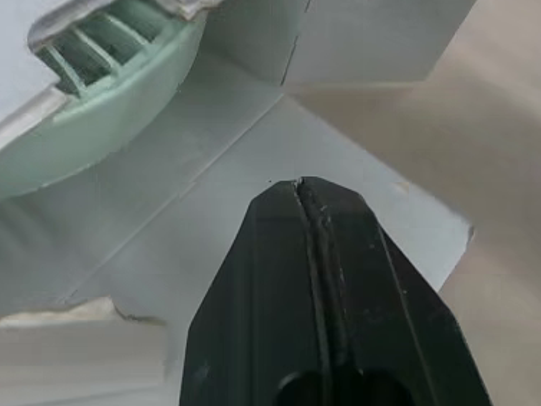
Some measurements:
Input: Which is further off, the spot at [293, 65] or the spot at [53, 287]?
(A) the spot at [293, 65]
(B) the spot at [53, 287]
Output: (A)
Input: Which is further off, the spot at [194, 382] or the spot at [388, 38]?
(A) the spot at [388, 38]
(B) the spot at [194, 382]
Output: (A)
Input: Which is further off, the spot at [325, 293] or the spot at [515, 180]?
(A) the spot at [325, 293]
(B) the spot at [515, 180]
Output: (B)
